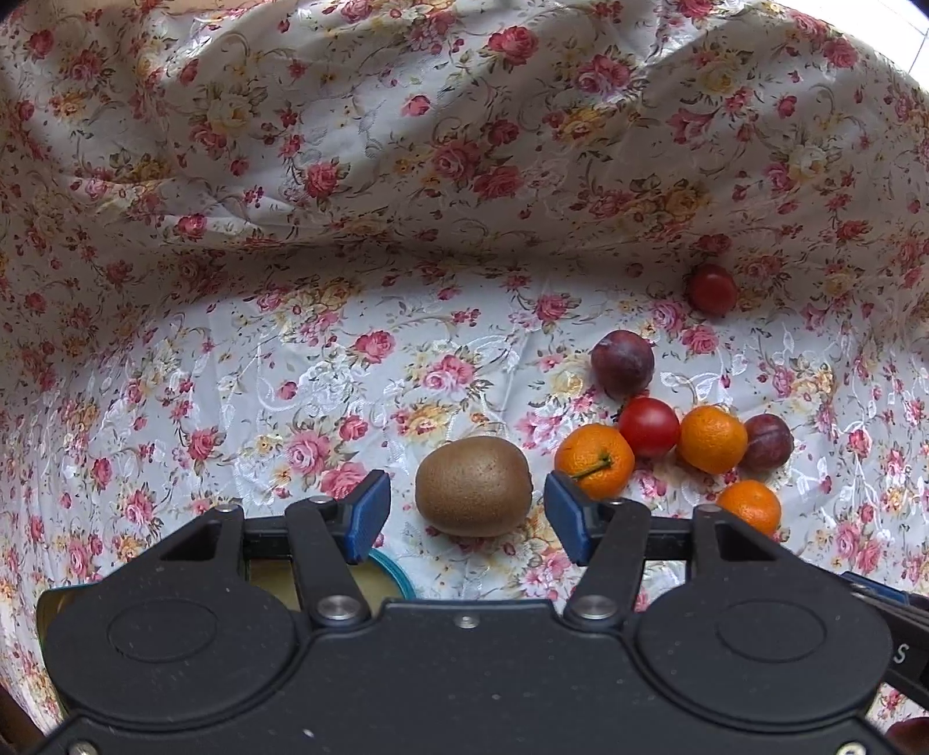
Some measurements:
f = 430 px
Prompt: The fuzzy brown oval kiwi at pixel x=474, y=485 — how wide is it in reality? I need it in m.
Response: The fuzzy brown oval kiwi at pixel x=474, y=485: about 0.058m.

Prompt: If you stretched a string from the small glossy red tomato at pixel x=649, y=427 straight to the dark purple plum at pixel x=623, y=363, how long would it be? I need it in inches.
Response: ~1.6in

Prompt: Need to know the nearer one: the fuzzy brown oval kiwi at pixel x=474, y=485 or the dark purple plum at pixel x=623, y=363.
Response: It looks like the fuzzy brown oval kiwi is nearer.

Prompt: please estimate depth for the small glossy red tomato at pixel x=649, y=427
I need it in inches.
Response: Close to 8.8in.

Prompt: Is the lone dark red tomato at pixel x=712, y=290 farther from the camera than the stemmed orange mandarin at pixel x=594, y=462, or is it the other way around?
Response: That would be the lone dark red tomato.

